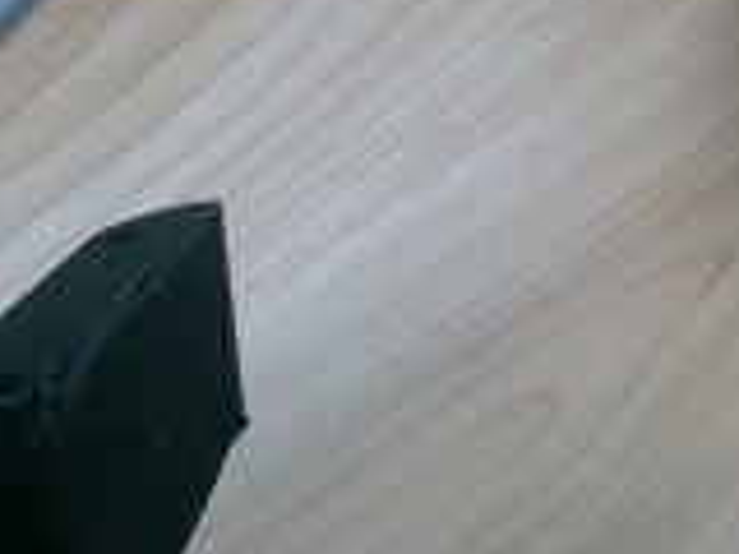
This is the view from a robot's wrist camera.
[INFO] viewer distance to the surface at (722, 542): 163mm
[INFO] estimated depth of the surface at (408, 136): 203mm
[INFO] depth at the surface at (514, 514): 165mm
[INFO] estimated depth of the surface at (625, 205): 196mm
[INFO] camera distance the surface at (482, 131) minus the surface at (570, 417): 31mm
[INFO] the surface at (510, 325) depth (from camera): 183mm
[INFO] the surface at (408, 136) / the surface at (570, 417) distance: 66mm
